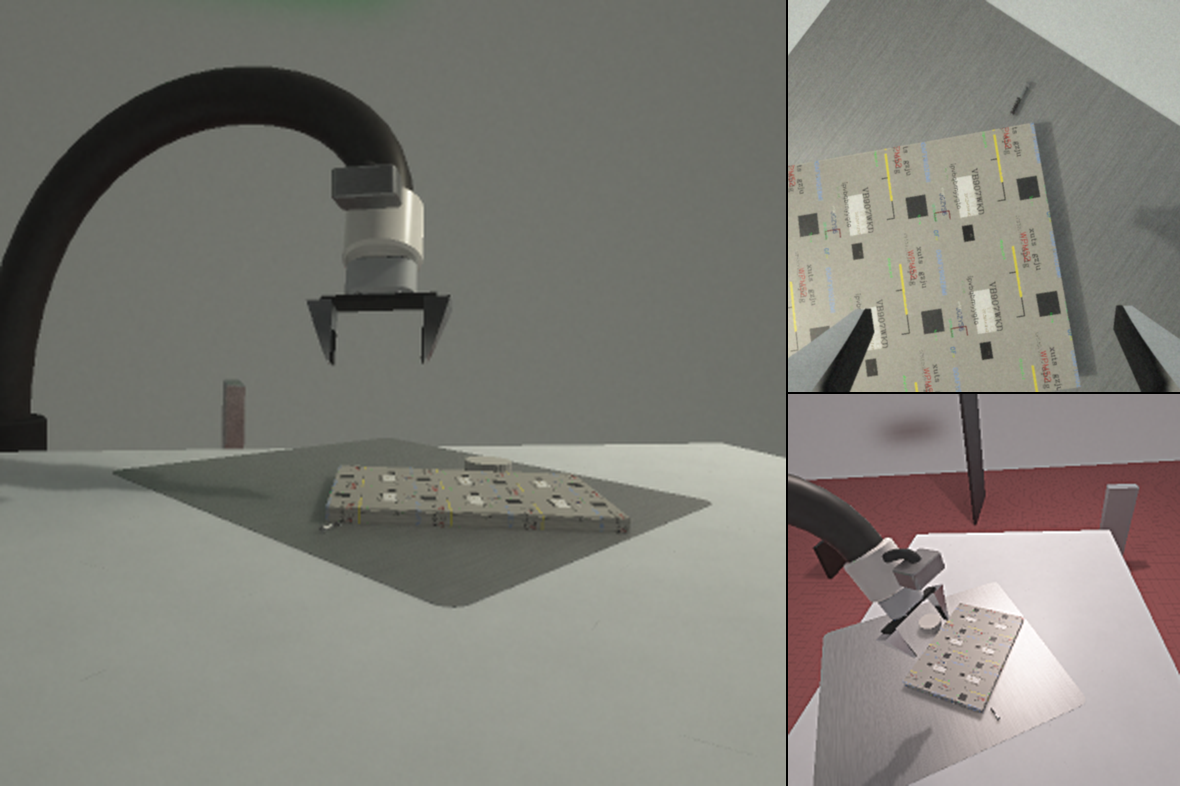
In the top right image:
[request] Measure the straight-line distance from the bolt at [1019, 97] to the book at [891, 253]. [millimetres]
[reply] Estimated: 120 mm.
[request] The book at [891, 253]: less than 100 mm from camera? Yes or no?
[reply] No.
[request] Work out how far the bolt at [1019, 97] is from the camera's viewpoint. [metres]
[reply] It's 0.235 m away.
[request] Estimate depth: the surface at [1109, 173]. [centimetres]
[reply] It's roughly 22.9 cm from the lens.
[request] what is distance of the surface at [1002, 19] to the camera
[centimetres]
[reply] Its depth is about 24.5 cm.
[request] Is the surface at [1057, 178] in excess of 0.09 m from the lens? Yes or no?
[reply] Yes.
